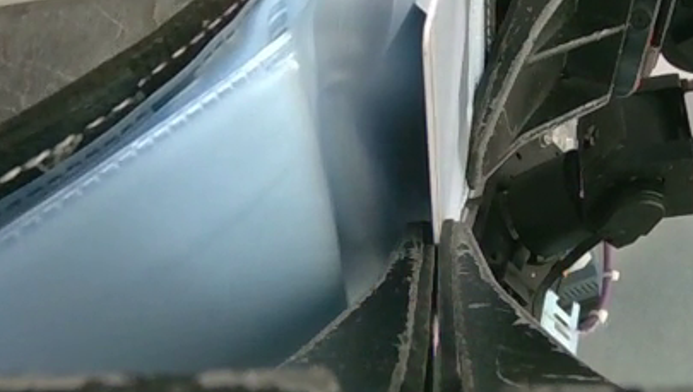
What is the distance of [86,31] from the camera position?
36.6 centimetres

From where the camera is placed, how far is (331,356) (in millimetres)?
84

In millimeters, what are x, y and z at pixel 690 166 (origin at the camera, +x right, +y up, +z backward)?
(196, 16, -399)

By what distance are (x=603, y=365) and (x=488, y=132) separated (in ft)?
1.37

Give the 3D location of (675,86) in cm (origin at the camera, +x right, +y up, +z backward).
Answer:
(19.7, 6.5, -41.8)

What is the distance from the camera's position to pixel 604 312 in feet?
1.81

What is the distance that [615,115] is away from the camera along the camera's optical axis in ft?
1.41

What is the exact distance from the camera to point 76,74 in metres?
0.35

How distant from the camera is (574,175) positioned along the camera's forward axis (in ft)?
1.52

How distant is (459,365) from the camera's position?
0.08 metres

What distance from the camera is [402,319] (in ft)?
0.31

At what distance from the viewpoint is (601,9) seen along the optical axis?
210 millimetres

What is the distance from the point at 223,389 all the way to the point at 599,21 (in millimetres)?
203

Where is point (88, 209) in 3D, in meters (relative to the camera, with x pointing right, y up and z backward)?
(-0.029, -0.001, -0.090)

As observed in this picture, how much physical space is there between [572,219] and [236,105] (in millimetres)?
405
